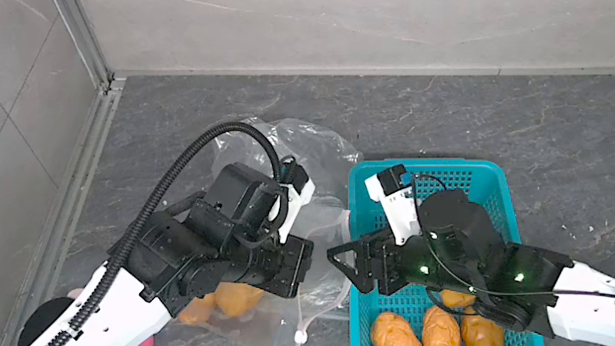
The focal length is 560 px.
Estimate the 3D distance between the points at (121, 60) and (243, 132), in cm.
76.6
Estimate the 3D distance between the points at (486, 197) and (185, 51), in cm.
70.8
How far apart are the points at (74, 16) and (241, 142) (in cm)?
43.2
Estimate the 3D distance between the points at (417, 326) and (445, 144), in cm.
39.7
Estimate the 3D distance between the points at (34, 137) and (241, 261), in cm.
63.9
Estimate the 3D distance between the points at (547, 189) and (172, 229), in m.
0.766
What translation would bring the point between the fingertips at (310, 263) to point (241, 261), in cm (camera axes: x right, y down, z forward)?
-6.1, -4.1, -15.5
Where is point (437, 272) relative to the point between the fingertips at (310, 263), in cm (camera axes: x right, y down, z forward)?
15.0, -1.2, -9.1
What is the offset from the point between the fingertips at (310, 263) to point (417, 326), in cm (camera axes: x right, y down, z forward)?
15.2, 11.8, 9.7
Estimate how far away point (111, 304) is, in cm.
45.6
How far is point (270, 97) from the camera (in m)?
1.198
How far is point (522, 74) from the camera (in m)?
1.235
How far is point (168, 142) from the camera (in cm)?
111.3
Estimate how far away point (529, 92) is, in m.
1.207
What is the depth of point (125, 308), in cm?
45.5
